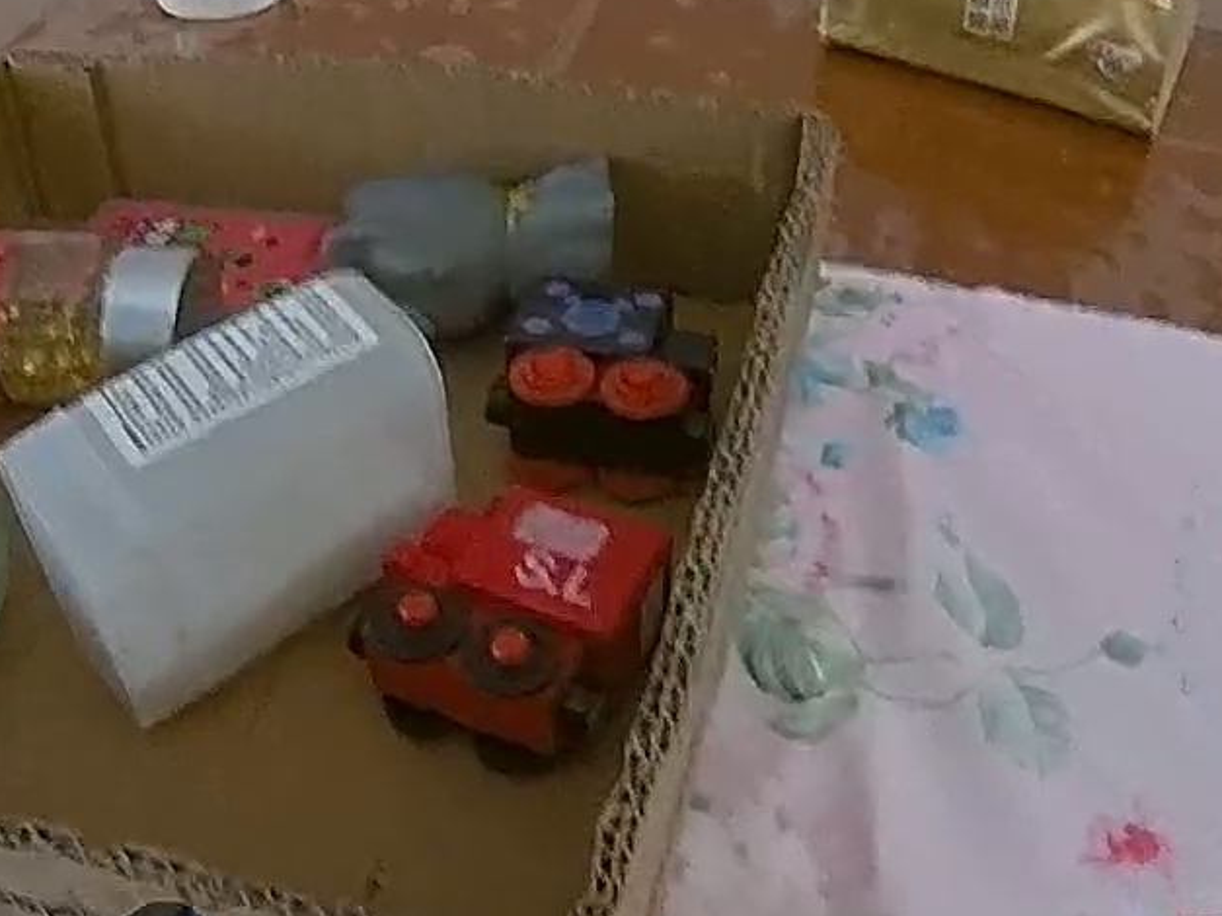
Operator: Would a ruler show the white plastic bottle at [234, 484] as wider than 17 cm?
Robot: No
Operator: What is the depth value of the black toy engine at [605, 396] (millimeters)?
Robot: 319 mm
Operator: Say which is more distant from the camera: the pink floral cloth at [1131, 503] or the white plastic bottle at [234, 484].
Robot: The pink floral cloth
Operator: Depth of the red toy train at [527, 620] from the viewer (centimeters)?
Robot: 27 cm
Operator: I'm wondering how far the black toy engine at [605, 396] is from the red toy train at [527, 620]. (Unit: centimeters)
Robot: 7 cm
